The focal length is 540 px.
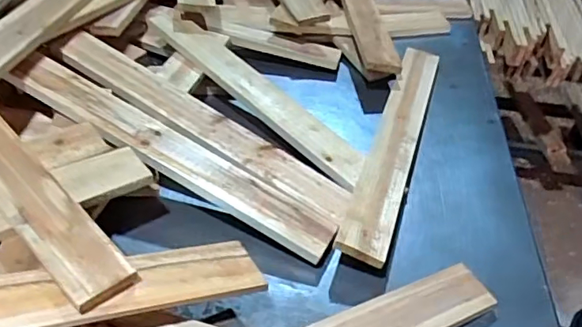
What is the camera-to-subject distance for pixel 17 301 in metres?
0.474

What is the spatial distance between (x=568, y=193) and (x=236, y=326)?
5.117 ft

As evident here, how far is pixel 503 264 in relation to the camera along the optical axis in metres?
0.640

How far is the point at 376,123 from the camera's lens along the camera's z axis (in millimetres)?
824

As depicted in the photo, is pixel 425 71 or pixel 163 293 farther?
pixel 425 71

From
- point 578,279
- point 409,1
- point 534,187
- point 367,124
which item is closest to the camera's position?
point 367,124

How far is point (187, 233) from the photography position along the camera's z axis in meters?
0.665

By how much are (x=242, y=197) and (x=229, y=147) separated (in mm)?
86

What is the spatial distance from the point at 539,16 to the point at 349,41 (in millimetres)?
674

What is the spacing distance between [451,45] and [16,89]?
2.498 ft

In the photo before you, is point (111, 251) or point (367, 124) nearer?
point (111, 251)

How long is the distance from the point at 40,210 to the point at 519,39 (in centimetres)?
118.3

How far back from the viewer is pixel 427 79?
0.911 meters

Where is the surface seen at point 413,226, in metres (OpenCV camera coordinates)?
(0.157, 0.080, 0.686)

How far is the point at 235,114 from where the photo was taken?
2.815 feet

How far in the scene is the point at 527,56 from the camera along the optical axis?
1.338 m

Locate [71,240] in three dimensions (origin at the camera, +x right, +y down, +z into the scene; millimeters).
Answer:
(-207, 73, 507)

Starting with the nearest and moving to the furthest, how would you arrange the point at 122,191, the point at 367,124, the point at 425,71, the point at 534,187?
1. the point at 122,191
2. the point at 367,124
3. the point at 425,71
4. the point at 534,187

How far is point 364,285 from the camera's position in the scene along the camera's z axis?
616 mm

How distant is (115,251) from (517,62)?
115.2cm

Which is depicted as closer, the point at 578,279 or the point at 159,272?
the point at 159,272

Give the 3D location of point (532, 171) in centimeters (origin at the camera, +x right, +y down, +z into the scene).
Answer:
(85.4, 2.7, 189.8)

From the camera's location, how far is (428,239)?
670 millimetres
